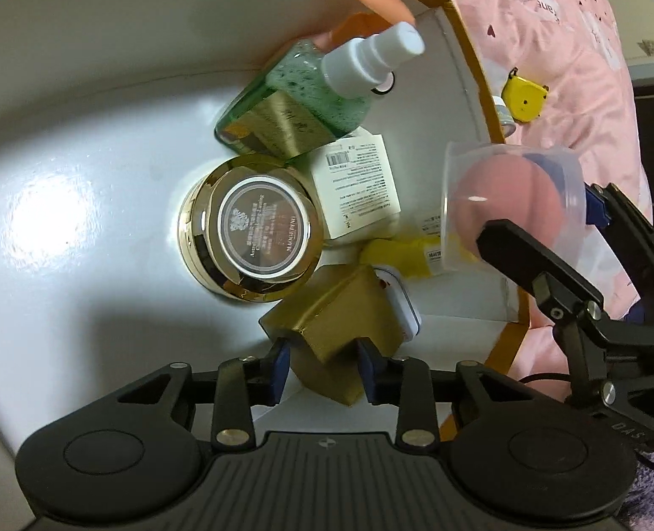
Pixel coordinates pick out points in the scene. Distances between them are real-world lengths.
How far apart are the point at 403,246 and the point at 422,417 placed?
0.491 ft

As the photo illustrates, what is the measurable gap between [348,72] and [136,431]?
0.423 feet

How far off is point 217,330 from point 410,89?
18.2cm

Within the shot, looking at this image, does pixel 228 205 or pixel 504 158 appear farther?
pixel 228 205

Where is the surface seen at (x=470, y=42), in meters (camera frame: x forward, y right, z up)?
(0.130, 0.080, 0.125)

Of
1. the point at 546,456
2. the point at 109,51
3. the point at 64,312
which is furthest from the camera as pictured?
the point at 64,312

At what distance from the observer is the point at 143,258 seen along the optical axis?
0.132m

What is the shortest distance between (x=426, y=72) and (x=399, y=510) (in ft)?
0.666

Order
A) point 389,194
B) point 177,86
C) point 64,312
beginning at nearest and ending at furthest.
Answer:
point 64,312 → point 177,86 → point 389,194

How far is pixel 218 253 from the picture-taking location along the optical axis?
0.446ft

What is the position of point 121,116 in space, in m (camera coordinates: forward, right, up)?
(0.118, -0.100, 0.073)

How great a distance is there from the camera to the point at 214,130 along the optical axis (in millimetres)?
150

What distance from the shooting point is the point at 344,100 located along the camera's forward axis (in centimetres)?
11.8

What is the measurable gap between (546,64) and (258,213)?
0.351m

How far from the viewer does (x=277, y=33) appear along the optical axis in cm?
12.7

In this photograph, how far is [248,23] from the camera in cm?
11.0

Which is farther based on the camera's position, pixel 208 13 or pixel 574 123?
pixel 574 123

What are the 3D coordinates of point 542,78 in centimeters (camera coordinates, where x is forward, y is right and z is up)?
(24.4, 24.0, 21.0)

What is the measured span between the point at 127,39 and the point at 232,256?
0.110 meters

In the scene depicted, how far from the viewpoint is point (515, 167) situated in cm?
10.6

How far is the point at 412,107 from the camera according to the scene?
0.585 feet

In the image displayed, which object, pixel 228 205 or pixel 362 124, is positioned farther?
pixel 362 124

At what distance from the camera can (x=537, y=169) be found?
104 millimetres
